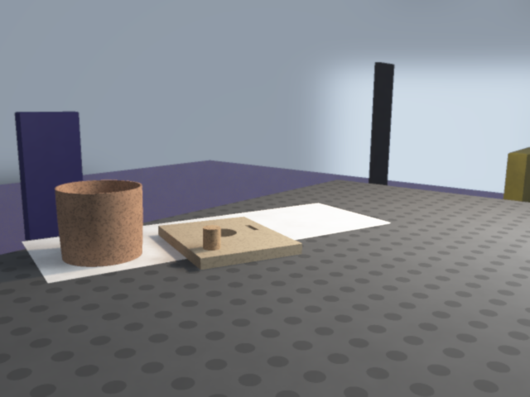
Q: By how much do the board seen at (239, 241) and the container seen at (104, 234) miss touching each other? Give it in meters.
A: Approx. 0.046 meters
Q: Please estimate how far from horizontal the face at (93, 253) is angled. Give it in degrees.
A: Approx. 87°
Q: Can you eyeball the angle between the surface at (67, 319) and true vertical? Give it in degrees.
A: Approx. 90°
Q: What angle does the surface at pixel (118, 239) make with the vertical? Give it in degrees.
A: Approx. 2°
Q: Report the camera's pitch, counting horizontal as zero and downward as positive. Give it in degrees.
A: Approx. 11°
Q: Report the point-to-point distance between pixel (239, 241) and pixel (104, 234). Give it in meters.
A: Approx. 0.194 meters
